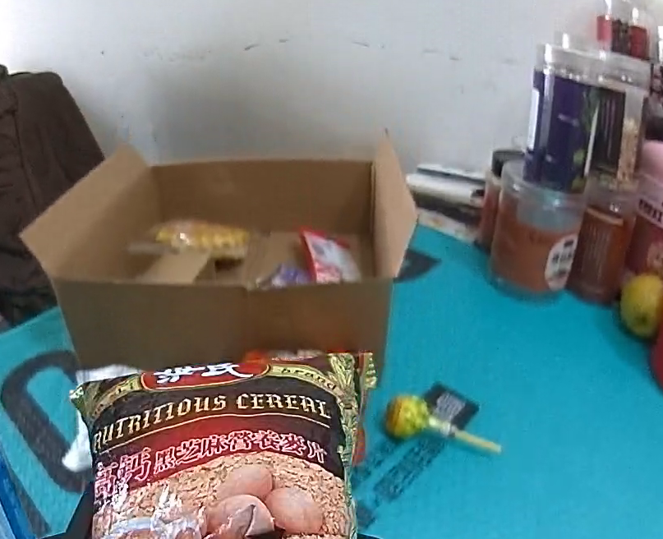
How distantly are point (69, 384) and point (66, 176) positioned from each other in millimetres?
658

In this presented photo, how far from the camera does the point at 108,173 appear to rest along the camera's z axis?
43.0 cm

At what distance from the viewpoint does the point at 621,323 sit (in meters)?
0.425

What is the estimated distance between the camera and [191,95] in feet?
2.875

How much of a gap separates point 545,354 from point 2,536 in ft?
1.259

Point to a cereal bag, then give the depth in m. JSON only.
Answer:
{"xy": [220, 497], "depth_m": 0.067}

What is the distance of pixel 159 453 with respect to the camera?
0.077 m

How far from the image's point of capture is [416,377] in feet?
1.157

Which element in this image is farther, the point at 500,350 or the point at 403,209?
the point at 500,350

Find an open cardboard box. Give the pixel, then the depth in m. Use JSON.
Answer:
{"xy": [228, 299], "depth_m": 0.300}

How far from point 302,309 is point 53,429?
0.619 ft

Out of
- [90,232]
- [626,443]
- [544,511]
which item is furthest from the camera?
[90,232]

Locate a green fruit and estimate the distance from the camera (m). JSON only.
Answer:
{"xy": [642, 304], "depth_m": 0.389}

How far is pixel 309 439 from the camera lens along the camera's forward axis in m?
0.083

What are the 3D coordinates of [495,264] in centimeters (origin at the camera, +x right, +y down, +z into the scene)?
(15.4, -0.9, 45.7)

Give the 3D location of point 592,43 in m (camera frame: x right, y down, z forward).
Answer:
(0.308, -0.263, 0.481)

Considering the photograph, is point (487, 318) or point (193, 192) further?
point (193, 192)

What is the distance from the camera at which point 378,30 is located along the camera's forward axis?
63.0 cm

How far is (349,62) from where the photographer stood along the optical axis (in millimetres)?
677

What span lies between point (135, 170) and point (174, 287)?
0.227 meters

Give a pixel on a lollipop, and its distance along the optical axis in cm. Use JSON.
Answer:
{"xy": [413, 415], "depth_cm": 29.5}
